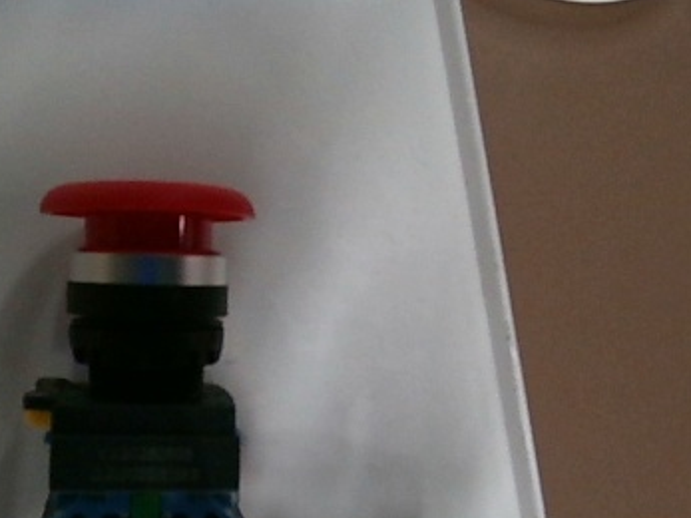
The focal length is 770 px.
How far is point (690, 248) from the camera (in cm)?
32.3
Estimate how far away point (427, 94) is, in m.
0.170
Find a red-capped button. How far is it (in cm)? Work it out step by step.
Location: (130, 216)
Edge pixels: (147, 182), (147, 252)
Span in the image = 252 - 182 = 70 px
True span ~ 1.2 cm
Distance = focal length * true span / span in the image = 770 * 1.2 / 70 = 13.2 cm
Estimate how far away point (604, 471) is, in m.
0.317
